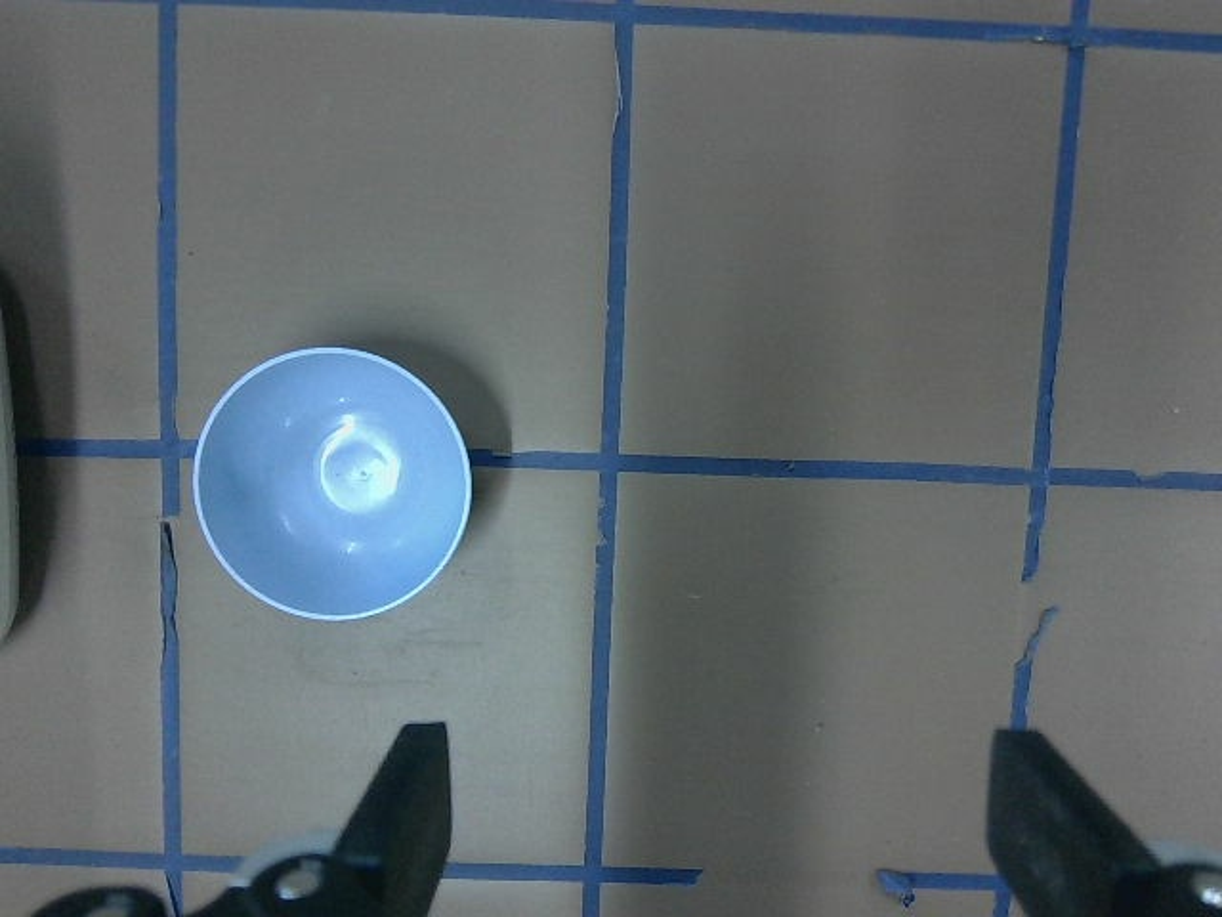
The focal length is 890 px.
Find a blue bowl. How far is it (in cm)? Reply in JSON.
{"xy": [333, 472], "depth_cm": 49.1}
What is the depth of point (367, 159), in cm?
48.0
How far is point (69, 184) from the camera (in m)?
0.48
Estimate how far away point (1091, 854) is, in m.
0.11
